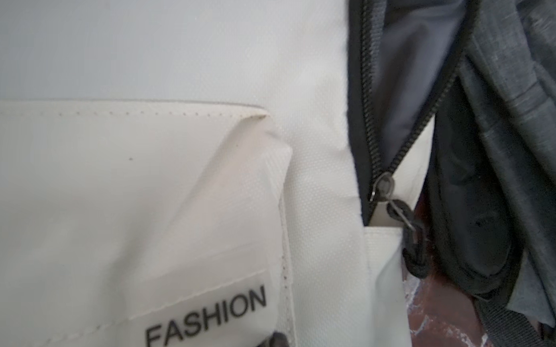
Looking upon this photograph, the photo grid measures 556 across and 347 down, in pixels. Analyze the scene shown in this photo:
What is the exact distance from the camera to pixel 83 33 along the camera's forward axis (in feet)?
0.243

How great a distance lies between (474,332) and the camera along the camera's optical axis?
0.171 m

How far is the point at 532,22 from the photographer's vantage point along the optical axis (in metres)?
0.160

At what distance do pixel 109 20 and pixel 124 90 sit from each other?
1.9 cm

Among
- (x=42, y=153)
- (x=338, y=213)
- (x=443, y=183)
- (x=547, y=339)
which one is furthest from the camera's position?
(x=547, y=339)

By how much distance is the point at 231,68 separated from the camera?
3.54 inches

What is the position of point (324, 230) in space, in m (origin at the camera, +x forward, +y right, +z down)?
(0.096, 0.016, 0.019)

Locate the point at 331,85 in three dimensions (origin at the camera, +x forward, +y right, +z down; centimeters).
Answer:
(10.2, 1.9, -3.0)

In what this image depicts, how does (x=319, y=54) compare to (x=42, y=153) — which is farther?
(x=319, y=54)

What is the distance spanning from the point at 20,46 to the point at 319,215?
0.321ft

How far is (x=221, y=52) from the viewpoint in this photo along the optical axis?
8.9 centimetres

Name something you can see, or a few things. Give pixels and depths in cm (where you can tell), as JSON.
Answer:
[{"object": "FASHION label", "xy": [206, 317]}, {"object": "small slider", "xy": [384, 187], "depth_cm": 10.2}]

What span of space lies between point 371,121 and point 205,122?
0.196 ft

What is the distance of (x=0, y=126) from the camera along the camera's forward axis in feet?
0.213

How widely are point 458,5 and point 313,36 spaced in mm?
58

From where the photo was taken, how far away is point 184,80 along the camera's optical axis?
0.084 metres

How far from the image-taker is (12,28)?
6.8 centimetres

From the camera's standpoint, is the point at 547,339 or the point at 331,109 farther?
the point at 547,339
